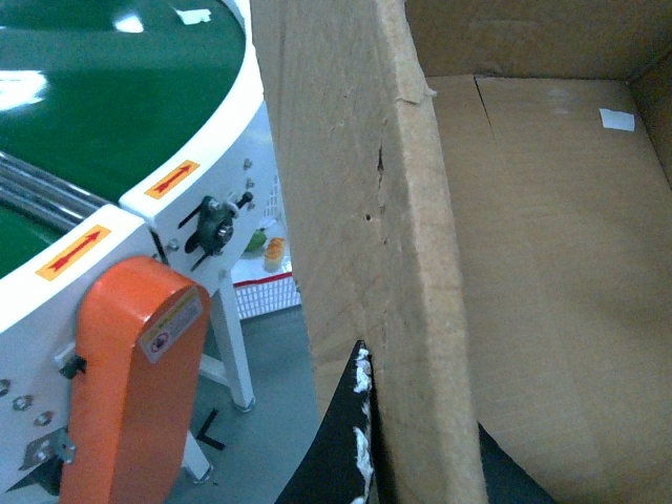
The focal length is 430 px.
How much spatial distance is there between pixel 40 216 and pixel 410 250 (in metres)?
0.580

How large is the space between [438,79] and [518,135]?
7.2 cm

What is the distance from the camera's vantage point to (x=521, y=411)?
0.252 m

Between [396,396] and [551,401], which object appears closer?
[396,396]

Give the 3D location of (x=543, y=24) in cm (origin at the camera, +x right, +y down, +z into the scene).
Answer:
(12.9, -15.6, 27.9)

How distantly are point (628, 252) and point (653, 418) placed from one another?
4.41 inches

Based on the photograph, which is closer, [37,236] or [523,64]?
[523,64]

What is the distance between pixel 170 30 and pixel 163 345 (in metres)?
0.696

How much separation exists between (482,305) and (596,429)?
10.2 centimetres

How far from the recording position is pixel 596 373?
10.64 inches

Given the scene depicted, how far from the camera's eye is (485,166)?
0.981ft

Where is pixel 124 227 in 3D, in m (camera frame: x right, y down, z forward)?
(-0.248, -0.038, 0.474)

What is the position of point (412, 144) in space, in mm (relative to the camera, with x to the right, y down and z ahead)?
(10, -17, 62)

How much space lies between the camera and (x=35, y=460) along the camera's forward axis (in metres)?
0.489

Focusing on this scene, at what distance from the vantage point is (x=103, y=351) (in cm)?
43.7

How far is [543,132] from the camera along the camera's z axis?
32.0 centimetres

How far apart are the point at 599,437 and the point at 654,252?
0.474 feet

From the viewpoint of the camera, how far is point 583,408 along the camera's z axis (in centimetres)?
26.2

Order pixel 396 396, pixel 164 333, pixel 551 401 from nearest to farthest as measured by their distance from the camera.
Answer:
pixel 396 396
pixel 551 401
pixel 164 333

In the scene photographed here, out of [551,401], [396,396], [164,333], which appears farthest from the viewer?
[164,333]

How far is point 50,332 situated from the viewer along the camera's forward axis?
42.0 cm

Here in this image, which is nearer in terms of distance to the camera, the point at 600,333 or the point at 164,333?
the point at 600,333

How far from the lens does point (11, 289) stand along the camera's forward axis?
16.04 inches
